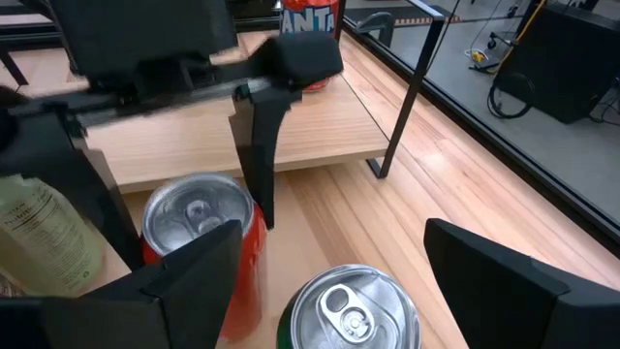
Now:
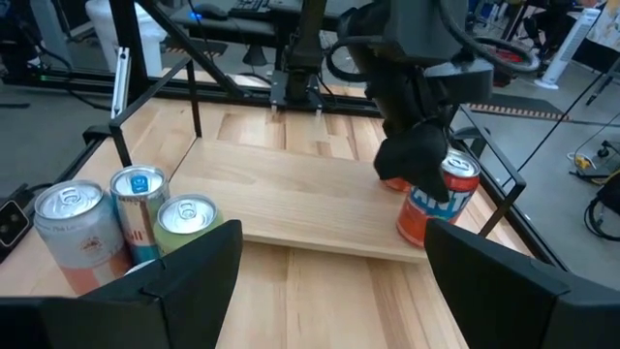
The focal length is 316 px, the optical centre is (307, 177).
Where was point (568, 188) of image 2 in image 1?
[470, 82]
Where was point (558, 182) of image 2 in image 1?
[462, 79]
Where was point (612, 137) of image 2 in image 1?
[496, 28]
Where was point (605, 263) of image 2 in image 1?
[509, 138]
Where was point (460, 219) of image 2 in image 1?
[381, 110]
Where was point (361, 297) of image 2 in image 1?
[288, 217]
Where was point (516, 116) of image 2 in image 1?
[414, 26]
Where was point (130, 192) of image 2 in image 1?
out of view
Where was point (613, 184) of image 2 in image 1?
[504, 68]
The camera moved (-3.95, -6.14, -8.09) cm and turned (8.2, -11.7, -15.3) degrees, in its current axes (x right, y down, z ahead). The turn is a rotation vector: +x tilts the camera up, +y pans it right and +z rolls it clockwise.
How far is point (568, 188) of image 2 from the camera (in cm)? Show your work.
Match in image 1: (470, 82)
Lens distortion: small
Corrected for the turn = (470, 82) rotated by (-8.2, 11.7, 15.3) degrees = (573, 180)
Shift in y = 180 - 188 = -8 px, too small to triangulate
Depth ≈ 212.2 cm
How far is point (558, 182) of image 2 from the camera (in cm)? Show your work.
Match in image 1: (462, 79)
Lens distortion: small
Corrected for the turn = (462, 79) rotated by (-8.2, 11.7, 15.3) degrees = (564, 174)
Shift in y = 174 - 182 = -8 px, too small to triangulate
Depth ≈ 216.1 cm
